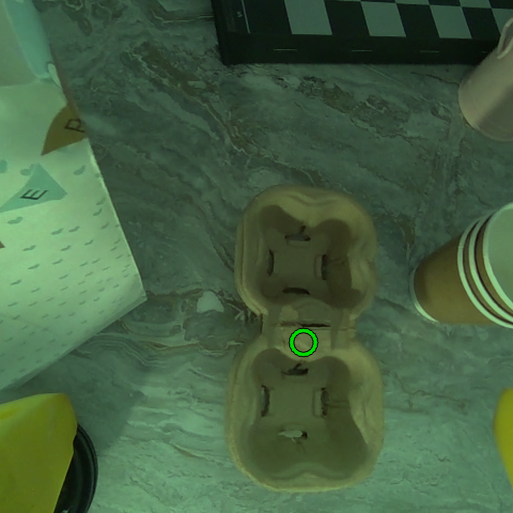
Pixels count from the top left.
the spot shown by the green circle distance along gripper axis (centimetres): 17
